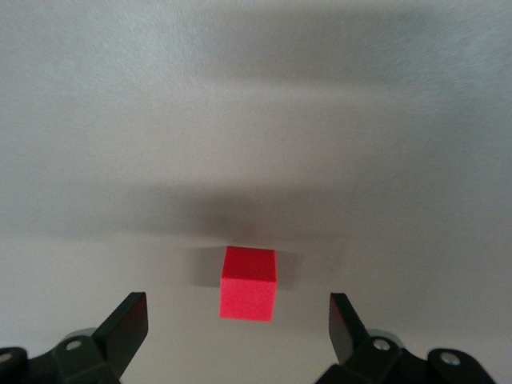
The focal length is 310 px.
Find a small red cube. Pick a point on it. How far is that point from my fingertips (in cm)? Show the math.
Where the fingertips would meet: at (239, 312), depth: about 16.4 cm
Small red cube: at (250, 271), depth: about 19.8 cm
Ahead = object depth - fingertip depth = 19.8 - 16.4 = 3.4 cm
Right of the fingertips: about 0.5 cm
Down from the fingertips: about -1.4 cm
Distance = sqrt(ahead^2 + right^2 + down^2) = sqrt(3.4^2 + 0.5^2 + (-1.4)^2) = 3.7 cm
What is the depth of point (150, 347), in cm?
26.5
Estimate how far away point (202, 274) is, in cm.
23.0
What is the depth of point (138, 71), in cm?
17.0
